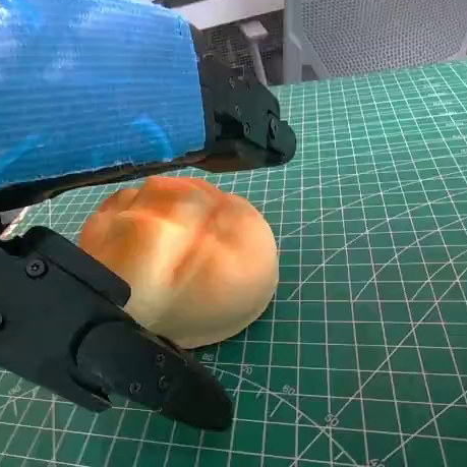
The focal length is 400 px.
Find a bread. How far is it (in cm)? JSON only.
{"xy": [190, 245], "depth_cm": 13.4}
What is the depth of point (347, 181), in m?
0.207
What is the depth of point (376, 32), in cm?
77.7
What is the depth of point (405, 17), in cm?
76.4
